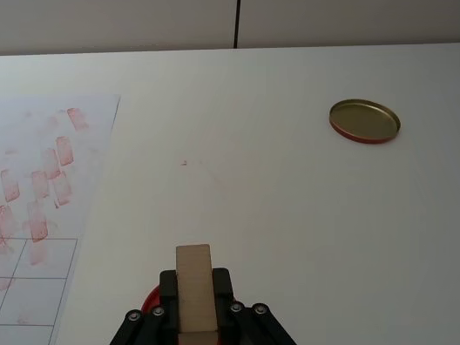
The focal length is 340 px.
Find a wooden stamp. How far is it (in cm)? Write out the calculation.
Pixel: (194, 274)
Edges: (178, 298), (214, 296)
Apparent size = √((214 - 178)² + (298 - 296)²) = 36 px
Physical size ≈ 1.7 cm
Distance from the camera = focal length × physical size / apparent size = 340 × 1.7 / 36 = 16.1 cm
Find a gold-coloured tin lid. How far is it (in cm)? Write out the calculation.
Pixel: (365, 121)
Edges: (329, 114), (399, 128)
Apparent size = √((399 - 329)² + (128 - 114)²) = 71 px
Physical size ≈ 6.5 cm
Distance from the camera = focal length × physical size / apparent size = 340 × 6.5 / 71 = 31.1 cm
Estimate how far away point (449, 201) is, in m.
0.275
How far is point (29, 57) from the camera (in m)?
0.429
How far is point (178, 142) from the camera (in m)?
0.326
